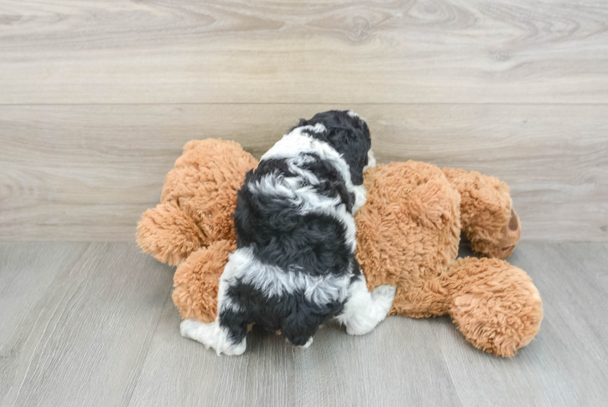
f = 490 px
Query: Work out how far the black and white puppy near x=298, y=241 is from the camera's viewpoint. A rough figure will do.
Result: 43 cm
Query: Could you estimate how far the brown teddy bear near x=385, y=242 is from the camera? A rough figure will do.
Result: 50 cm
Query: Please tell me the depth of the spot at x=445, y=277 as seen from the camera. A rough figure will do.
Result: 52 cm
Query: From the camera, how far is the spot at x=366, y=210? A rough figure will do.
Result: 52 cm
Query: Estimate depth: the spot at x=551, y=337. A rough figure will do.
Result: 51 cm
